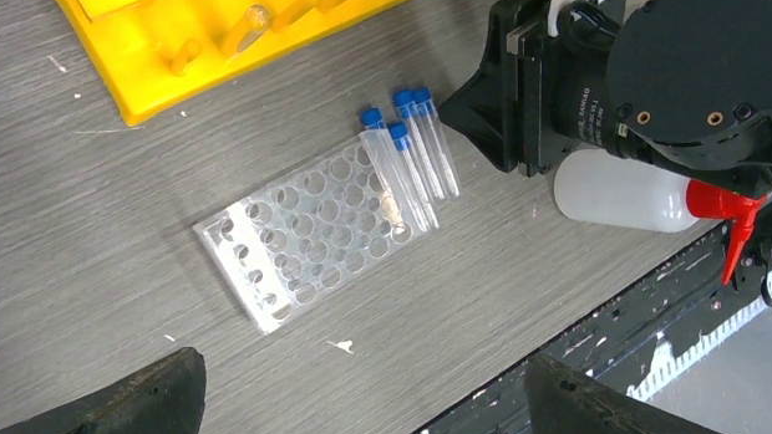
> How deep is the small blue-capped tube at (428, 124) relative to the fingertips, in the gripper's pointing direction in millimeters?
approximately 254 millimeters
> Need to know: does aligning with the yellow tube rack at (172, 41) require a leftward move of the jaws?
yep
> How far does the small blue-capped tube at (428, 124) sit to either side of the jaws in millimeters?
43 millimeters to the right
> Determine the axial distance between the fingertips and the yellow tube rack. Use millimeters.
approximately 212 millimeters
